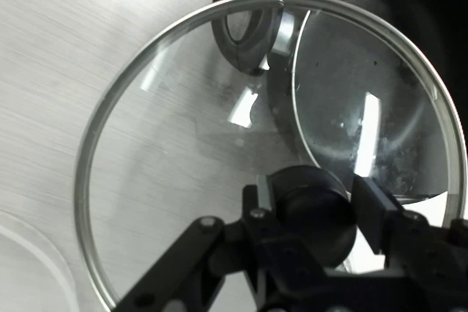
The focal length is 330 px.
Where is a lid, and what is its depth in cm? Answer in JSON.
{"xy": [169, 126], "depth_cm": 34.1}
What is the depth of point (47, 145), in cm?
32.2
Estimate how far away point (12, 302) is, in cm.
33.5
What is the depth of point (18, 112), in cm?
31.0
